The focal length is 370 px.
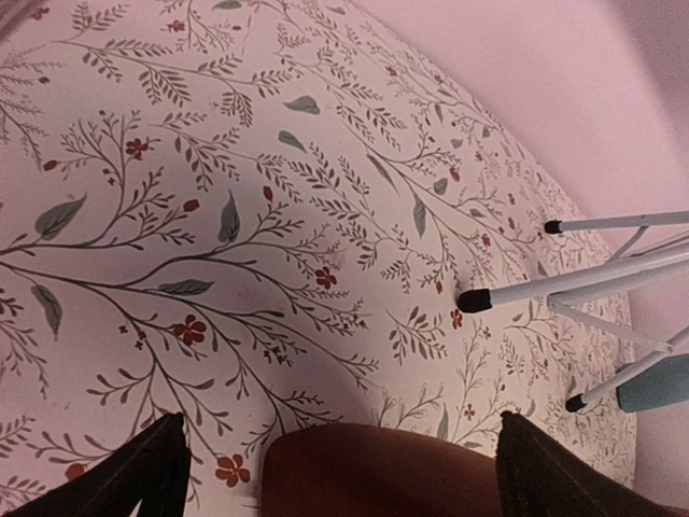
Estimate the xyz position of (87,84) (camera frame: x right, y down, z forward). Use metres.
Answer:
(-0.154, -0.103, 0.170)

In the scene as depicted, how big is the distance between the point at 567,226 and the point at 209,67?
0.46 metres

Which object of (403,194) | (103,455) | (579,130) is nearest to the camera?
(103,455)

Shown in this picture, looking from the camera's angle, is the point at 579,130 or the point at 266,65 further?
the point at 579,130

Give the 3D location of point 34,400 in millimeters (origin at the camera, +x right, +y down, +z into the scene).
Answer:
(-139, 66, 117)

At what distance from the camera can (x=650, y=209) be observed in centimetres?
58.6

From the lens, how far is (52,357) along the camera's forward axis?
0.13 m

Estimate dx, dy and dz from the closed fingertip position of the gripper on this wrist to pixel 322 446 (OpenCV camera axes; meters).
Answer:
(-0.010, 0.048, 0.079)

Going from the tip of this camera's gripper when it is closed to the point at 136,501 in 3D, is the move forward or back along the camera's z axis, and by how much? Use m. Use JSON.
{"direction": "back", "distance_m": 0.031}

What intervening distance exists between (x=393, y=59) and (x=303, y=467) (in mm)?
388

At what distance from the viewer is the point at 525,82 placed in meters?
0.42

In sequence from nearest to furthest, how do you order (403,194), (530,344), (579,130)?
(403,194), (530,344), (579,130)

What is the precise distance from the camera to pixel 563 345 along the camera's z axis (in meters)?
0.41

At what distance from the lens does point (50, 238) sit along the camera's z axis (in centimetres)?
14.2

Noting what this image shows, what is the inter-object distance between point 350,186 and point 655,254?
9.73 inches

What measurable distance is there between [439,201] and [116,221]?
0.26 meters

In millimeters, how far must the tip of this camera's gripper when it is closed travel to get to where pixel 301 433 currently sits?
107

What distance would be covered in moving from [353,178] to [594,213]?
0.64 m

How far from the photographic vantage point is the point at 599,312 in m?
0.53

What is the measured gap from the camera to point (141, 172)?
180mm

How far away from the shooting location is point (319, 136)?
26.4 centimetres

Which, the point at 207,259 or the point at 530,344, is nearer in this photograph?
the point at 207,259

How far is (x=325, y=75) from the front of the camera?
29.1 centimetres

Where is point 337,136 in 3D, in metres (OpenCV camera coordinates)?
(-0.003, -0.091, 0.275)

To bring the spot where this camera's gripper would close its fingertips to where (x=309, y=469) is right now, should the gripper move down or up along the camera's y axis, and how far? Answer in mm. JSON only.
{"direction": "down", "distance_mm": 52}

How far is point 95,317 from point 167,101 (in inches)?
5.38

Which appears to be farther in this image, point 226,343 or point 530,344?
point 530,344
